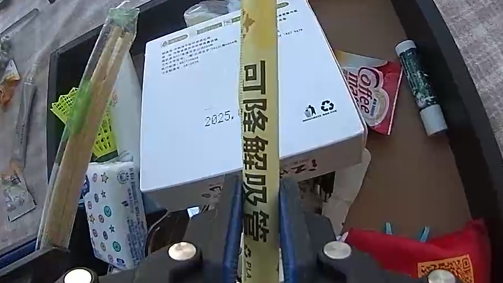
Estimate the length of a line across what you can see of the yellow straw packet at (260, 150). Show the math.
True size ≈ 1.2 cm
Opposite edges: (241, 150), (279, 150)
Apparent size = 279 − 241 = 38 px
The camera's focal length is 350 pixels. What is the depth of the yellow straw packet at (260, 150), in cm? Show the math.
Depth = focal length × true size / apparent size = 350 × 1.2 / 38 = 11.1 cm
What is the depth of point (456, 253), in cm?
15.4
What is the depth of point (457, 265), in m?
0.149
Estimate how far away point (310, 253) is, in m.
0.079
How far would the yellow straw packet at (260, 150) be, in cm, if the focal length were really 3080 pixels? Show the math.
Depth = focal length × true size / apparent size = 3080 × 1.2 / 38 = 97.3 cm
